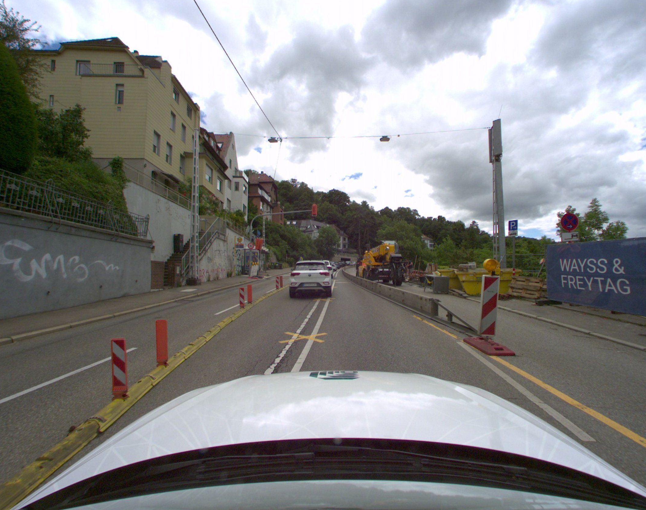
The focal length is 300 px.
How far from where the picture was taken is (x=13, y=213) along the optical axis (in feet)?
26.0

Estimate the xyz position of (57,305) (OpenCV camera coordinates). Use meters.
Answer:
(-8.12, 1.54, 9.19)

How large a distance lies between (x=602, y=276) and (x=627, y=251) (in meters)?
0.92

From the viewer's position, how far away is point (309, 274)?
11.2 m

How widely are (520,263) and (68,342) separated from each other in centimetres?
2009

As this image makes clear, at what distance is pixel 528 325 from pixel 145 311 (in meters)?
11.1

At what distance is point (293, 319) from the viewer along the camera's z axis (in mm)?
7714

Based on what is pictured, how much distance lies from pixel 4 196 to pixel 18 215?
50.8 inches

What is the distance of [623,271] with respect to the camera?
6.95 meters

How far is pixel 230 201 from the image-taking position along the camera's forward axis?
163 ft

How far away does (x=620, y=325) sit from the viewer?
6593 millimetres

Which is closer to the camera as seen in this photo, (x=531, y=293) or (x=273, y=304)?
(x=273, y=304)

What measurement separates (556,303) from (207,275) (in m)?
19.0

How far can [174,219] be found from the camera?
19.6 metres

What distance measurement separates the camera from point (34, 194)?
28.9 feet

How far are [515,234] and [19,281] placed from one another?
54.0 feet

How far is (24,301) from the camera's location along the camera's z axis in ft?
27.2

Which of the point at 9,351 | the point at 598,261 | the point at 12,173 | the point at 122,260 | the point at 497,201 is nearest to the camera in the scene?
the point at 9,351

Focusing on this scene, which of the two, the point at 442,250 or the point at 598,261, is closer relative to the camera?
the point at 598,261

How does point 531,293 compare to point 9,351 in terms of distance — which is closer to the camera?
point 9,351

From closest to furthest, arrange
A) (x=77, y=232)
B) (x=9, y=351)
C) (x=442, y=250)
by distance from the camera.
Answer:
(x=9, y=351) < (x=77, y=232) < (x=442, y=250)

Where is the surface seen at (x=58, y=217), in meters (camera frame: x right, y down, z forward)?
(-8.96, -1.26, 10.26)

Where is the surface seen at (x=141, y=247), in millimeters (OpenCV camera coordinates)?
(-8038, -323, 13271)
